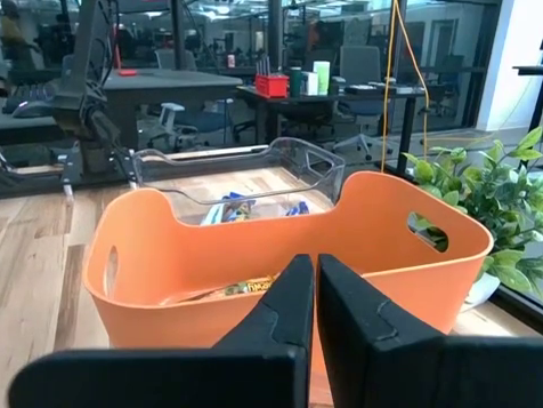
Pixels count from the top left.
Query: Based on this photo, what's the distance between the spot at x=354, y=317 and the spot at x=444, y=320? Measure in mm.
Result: 233 mm
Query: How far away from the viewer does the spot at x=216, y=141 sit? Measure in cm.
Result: 325.3 cm
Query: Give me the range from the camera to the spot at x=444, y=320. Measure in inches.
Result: 10.3 in
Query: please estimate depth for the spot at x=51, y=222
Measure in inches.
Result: 22.2 in
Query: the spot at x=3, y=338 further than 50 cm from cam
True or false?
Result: false
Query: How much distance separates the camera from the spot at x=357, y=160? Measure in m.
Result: 3.515 m
